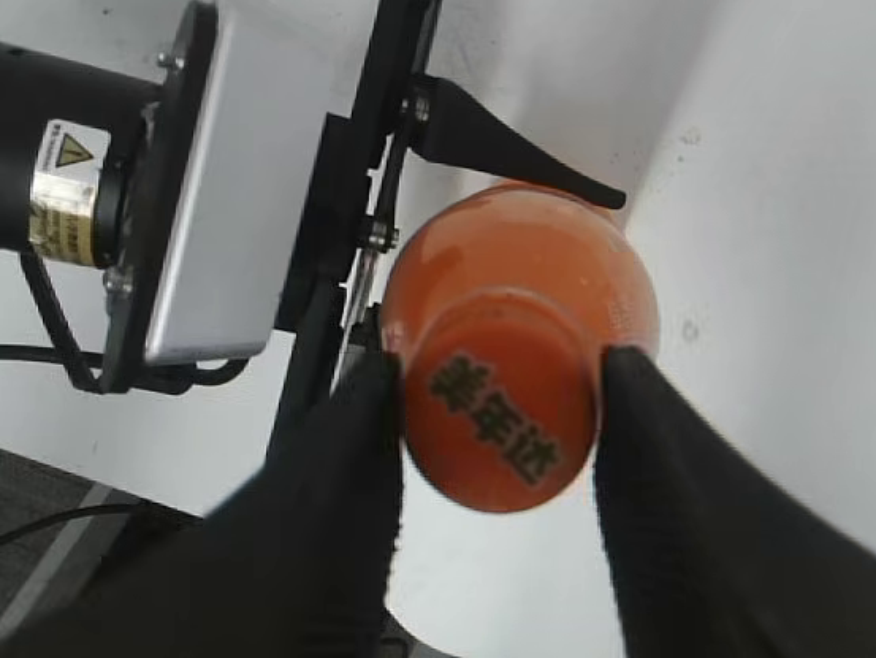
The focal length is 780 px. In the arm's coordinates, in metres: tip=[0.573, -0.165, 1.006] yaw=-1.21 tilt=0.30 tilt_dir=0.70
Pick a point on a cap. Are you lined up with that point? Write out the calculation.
Cap: at (499, 428)
Going straight down, the gripper lands at: (503, 411)
Offset right in the image: about 0.000 m
Offset up in the image: about 0.001 m
Image right, in the arm's axes = (cos(yaw), sin(yaw)) = (cos(-1.21), sin(-1.21)) = (0.353, -0.936)
Image up, in the arm's axes = (-sin(yaw), cos(yaw)) = (0.936, 0.353)
Move = offset right * image right + offset up * image up = 0.000 * (0.353, -0.936) + 0.001 * (0.936, 0.353) = (0.001, 0.000) m
New position = tip + move = (0.573, -0.165) + (0.001, 0.000) = (0.574, -0.165) m
Length of the move = sqrt(0.001^2 + 0.000^2) = 0.001 m
Lined up (within 0.02 m)? 0.001 < 0.02, so yes
